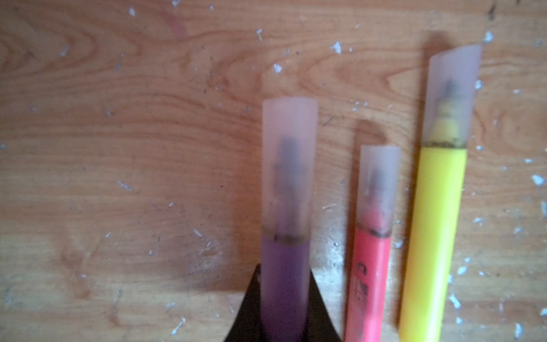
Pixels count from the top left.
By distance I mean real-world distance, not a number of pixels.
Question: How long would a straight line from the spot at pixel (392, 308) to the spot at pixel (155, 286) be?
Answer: They're about 124 mm apart.

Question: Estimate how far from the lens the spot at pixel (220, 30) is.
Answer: Estimated at 81 mm.

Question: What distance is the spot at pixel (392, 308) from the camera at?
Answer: Its depth is about 102 mm.

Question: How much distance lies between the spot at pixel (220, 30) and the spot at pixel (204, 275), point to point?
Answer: ~108 mm

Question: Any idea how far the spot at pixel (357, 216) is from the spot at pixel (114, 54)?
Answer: Roughly 126 mm.

